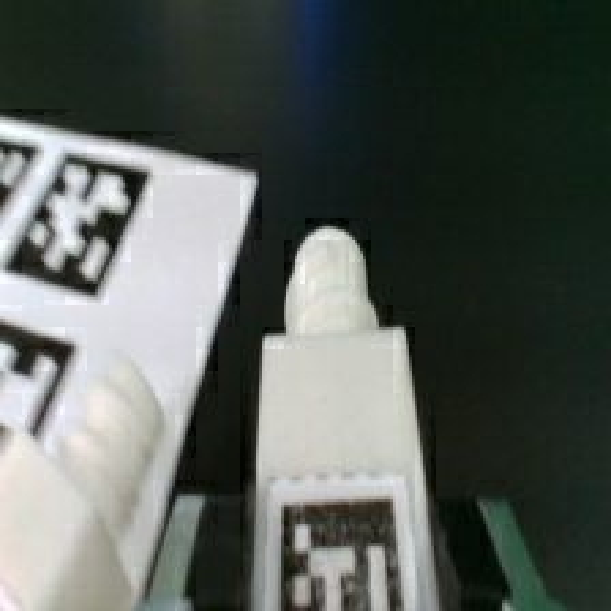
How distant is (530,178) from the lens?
19.8 cm

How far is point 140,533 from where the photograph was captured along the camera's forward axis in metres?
0.14

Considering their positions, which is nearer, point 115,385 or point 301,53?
point 115,385

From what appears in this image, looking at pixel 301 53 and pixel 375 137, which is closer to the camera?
pixel 375 137

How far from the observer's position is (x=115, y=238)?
18.9cm

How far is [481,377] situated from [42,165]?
0.21 metres

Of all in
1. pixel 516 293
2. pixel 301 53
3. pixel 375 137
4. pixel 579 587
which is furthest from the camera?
pixel 301 53

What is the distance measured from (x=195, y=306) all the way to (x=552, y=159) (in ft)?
0.55

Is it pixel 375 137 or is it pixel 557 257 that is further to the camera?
pixel 375 137

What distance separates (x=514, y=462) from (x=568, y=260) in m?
0.07

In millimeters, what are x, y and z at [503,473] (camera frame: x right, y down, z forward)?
(63, 32, 140)

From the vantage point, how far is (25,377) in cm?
16.0

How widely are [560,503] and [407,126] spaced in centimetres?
12.1

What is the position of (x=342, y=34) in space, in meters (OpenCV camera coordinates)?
(0.019, -0.090, 0.259)

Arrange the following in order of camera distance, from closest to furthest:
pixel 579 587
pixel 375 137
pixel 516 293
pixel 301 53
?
pixel 579 587, pixel 516 293, pixel 375 137, pixel 301 53

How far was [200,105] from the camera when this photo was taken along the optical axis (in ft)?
0.75

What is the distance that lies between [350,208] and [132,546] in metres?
0.12

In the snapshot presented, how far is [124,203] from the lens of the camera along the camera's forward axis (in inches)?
7.81

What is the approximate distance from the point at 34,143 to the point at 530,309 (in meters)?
0.24

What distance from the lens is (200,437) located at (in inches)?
5.83

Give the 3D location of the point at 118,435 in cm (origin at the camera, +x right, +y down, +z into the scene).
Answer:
(-5.5, 2.2, 12.4)

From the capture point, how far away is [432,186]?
0.20 metres

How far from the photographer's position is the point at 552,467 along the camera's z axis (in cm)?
14.1
